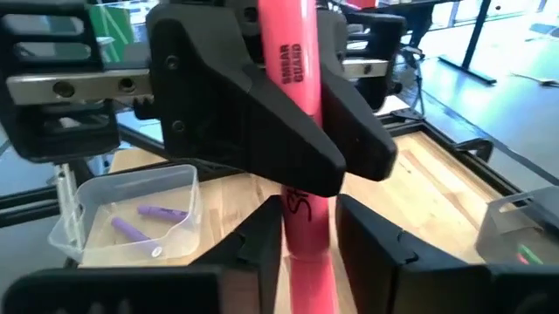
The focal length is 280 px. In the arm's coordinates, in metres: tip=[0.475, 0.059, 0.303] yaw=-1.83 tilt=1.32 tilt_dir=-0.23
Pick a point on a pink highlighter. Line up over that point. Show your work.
Pink highlighter: pixel (286, 16)
Spot straight below the gripper: (312, 205)
Gap right in the image ≈ -0.002 m
Gap up in the image ≈ 0.013 m
Image right, in the arm's axes = (cos(yaw), sin(yaw)) = (cos(-1.83), sin(-1.83)) = (-0.256, -0.967)
Image up, in the arm's axes = (-sin(yaw), cos(yaw)) = (0.967, -0.256)
Move = gap right * image right + gap up * image up = -0.002 * (-0.256, -0.967) + 0.013 * (0.967, -0.256) = (0.013, -0.001) m
New position = tip + move = (0.475, 0.059) + (0.013, -0.001) = (0.488, 0.058) m
Length of the move = sqrt(0.013^2 + (-0.001)^2) = 0.013 m
Already lined up (within 0.02 m)? 0.013 < 0.02, so yes
